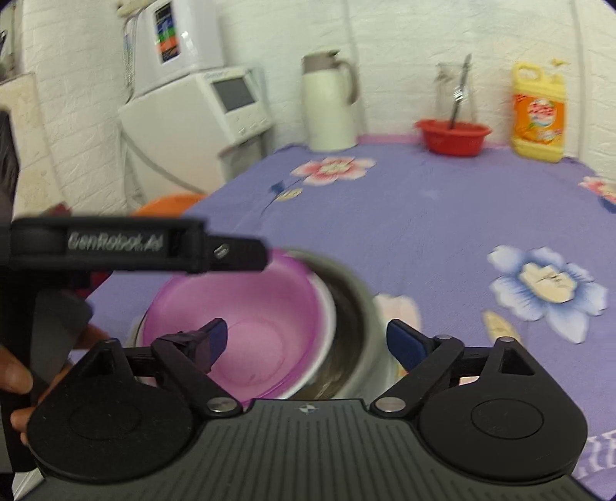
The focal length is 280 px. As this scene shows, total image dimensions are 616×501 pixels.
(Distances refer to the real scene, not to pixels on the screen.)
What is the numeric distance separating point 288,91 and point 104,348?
0.825 metres

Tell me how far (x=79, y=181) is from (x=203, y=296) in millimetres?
883

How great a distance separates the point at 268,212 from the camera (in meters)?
0.411

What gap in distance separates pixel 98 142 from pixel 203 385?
1.030 meters

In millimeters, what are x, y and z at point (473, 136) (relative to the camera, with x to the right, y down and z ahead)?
(328, -228, 472)

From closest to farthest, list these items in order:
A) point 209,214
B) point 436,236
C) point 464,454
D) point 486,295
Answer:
1. point 464,454
2. point 486,295
3. point 436,236
4. point 209,214

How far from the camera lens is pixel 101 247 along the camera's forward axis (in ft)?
0.231

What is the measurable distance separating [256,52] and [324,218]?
2.140 feet

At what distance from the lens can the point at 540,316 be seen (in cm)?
17.6

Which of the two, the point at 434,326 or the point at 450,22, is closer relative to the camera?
the point at 434,326

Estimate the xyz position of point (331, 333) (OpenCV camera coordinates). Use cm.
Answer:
(1.1, 3.8, 12.9)

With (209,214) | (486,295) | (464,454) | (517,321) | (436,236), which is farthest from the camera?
(209,214)

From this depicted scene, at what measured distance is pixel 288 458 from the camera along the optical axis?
0.134 feet

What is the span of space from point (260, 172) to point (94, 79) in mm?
740

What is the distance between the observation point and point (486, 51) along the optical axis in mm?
476

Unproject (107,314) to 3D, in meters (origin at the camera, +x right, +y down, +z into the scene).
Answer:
(-0.233, 0.074, 0.268)

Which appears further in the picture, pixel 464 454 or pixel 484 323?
pixel 484 323

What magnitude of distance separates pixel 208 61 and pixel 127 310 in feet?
2.156

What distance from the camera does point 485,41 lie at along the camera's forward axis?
0.464 meters

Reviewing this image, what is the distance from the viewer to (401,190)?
16.17 inches

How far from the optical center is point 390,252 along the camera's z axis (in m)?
0.287

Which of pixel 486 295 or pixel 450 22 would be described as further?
pixel 450 22

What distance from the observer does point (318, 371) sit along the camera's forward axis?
0.384 ft
